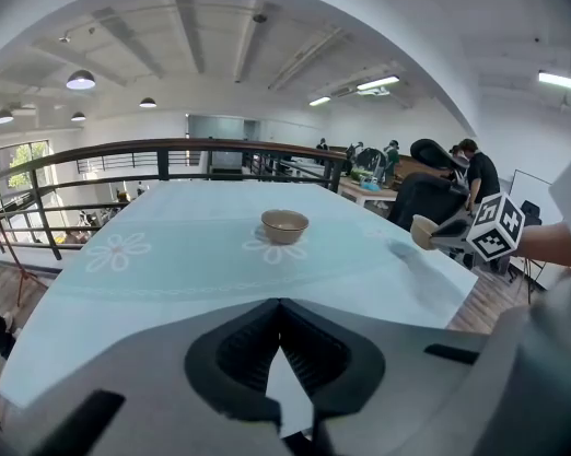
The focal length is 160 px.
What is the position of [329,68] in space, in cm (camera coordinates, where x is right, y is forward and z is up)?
(128.7, 333.8, 435.8)

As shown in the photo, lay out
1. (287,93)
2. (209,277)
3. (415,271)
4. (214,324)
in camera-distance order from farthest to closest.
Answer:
(287,93) → (415,271) → (209,277) → (214,324)

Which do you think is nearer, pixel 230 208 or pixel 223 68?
pixel 230 208

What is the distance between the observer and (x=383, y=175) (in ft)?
5.582

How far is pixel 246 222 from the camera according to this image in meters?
0.469

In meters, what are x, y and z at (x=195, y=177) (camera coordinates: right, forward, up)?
(-0.595, 0.971, 0.330)

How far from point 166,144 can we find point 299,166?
60.63 inches

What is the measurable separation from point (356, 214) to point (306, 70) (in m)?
5.426

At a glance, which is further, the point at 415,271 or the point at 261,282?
the point at 415,271

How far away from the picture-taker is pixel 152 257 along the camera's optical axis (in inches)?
10.75

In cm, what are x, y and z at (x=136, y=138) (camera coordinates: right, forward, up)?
(-514.2, 397.0, 306.2)

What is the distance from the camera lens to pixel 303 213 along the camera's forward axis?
58.4 cm

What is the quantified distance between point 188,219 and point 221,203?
15.8 centimetres

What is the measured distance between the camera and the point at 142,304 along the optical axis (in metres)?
0.185

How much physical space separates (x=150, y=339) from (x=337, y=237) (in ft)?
1.493

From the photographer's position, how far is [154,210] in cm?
45.0

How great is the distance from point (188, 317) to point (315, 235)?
35.5cm

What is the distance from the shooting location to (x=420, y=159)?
646 mm

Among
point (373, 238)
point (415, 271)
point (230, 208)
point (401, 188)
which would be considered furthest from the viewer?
point (401, 188)

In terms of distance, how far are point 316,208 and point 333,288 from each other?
0.416 m

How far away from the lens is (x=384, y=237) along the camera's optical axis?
1.623ft

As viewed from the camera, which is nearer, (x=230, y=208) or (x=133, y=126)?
(x=230, y=208)

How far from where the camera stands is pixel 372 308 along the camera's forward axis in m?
0.249
